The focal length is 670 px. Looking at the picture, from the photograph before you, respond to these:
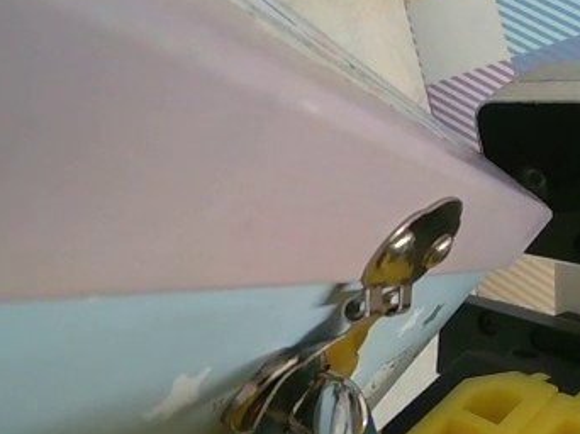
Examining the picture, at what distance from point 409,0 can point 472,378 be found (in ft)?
2.03

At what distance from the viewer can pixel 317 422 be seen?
0.07 metres

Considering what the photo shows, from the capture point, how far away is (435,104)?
2.285 feet

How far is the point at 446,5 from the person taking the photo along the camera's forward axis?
2.247 ft

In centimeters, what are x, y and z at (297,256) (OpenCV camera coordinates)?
(0.1, 0.4, 6.0)

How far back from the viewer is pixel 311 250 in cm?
6.2

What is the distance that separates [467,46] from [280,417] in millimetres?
663

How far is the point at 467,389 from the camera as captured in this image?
5.70 inches

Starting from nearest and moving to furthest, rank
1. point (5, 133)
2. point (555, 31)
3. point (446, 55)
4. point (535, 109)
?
1. point (5, 133)
2. point (535, 109)
3. point (555, 31)
4. point (446, 55)

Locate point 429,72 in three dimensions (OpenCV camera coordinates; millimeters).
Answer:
(147, -151, 696)

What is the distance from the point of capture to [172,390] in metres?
0.06

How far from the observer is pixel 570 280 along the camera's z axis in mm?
172

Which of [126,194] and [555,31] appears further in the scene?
[555,31]

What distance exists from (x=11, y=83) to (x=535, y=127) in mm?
126

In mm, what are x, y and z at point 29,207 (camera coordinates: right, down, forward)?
(-14, 0, 38)

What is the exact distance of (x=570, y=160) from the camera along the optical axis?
0.453 ft

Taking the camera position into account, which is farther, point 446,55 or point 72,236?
point 446,55

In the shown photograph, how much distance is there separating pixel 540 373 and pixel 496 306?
3.3 centimetres

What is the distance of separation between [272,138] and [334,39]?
0.41 m

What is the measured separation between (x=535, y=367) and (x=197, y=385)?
0.11 m

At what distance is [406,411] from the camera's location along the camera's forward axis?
0.14 m

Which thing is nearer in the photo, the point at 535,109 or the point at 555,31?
the point at 535,109

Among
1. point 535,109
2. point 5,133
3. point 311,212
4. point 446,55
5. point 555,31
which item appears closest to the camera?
point 5,133
